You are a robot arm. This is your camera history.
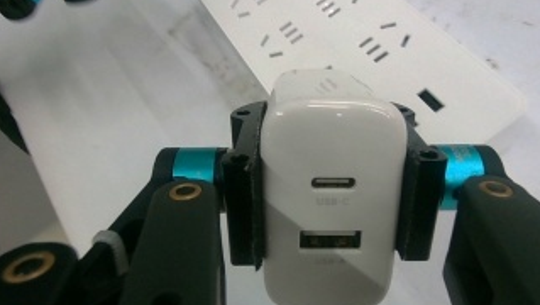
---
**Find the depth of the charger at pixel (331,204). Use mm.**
88 millimeters

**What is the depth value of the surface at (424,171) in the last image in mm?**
82 millimeters

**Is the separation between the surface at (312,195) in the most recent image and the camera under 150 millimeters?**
yes

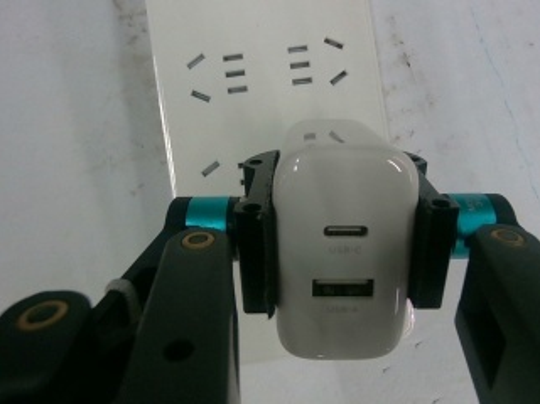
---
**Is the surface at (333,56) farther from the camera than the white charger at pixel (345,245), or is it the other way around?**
the surface at (333,56)

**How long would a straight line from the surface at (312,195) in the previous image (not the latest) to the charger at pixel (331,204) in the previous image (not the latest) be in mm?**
5 millimeters

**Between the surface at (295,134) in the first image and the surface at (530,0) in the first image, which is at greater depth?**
the surface at (530,0) in the first image

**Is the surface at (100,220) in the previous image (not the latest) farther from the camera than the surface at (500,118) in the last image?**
yes

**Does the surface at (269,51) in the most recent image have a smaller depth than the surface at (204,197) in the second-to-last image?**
no

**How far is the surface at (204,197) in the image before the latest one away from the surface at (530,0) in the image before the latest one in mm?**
218 millimeters

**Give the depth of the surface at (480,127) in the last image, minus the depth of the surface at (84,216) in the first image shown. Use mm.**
-77 millimeters

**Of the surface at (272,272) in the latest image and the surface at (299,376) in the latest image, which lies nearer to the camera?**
the surface at (272,272) in the latest image

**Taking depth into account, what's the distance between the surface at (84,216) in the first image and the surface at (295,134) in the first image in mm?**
209 millimeters

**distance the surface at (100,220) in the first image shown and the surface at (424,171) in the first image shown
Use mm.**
213 millimeters

